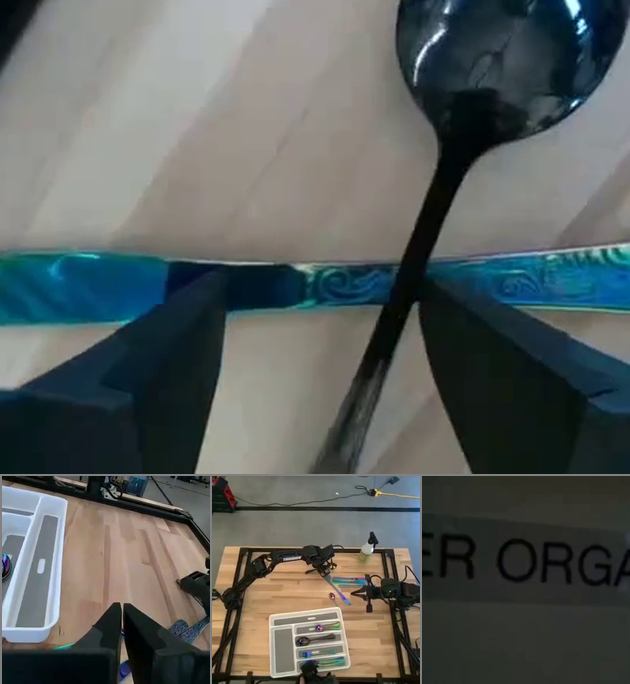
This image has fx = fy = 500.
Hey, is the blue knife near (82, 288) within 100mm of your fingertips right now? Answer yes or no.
Yes.
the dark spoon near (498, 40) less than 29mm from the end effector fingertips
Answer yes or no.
No.
